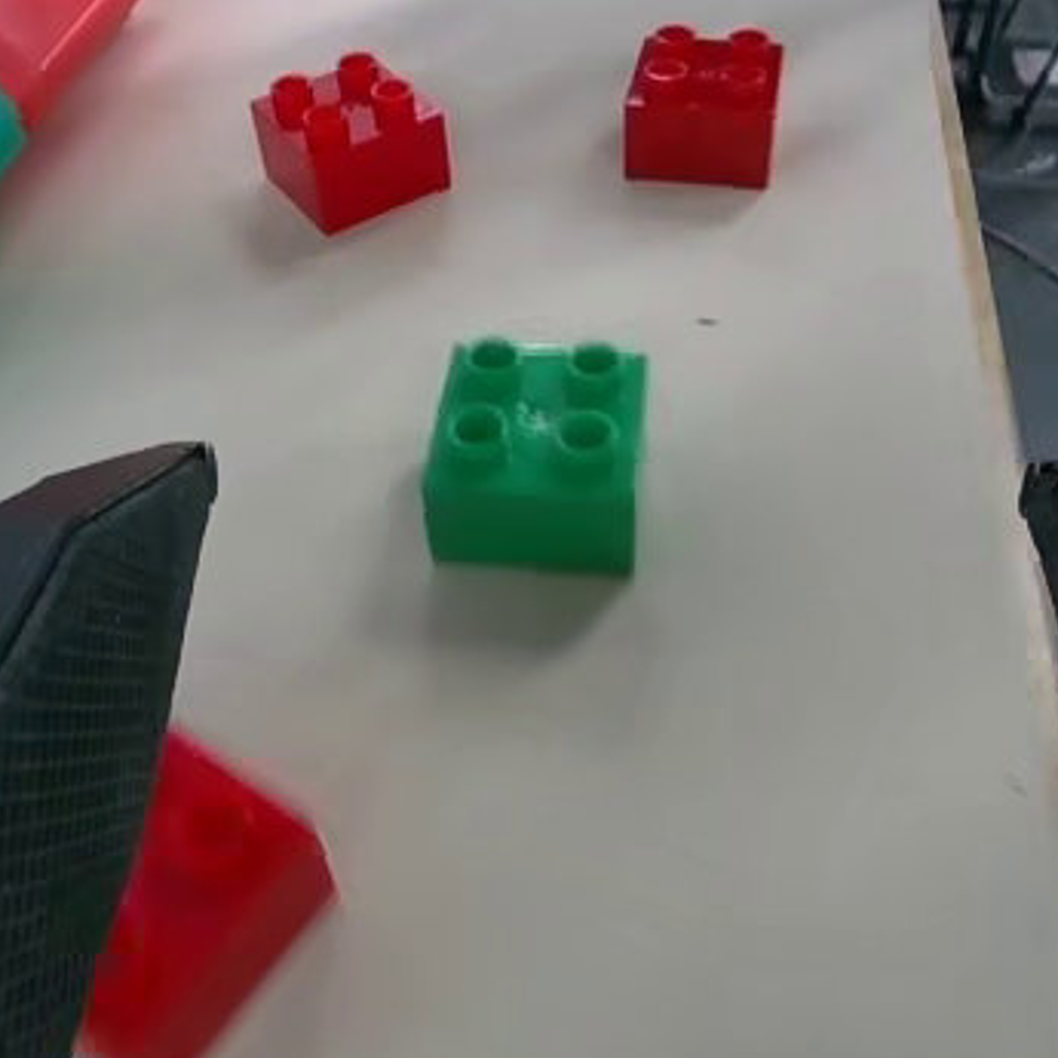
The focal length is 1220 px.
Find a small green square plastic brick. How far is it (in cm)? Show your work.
Location: (541, 427)
Edge pixels: (526, 564), (541, 347)
Apparent size = √((541 - 526)² + (564 - 347)²) = 218 px
Actual size ≈ 3.6 cm
Distance = focal length × actual size / apparent size = 1220 × 3.6 / 218 = 20.1 cm
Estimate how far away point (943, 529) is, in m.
0.188
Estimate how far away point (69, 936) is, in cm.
7.0
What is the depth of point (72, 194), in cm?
27.2
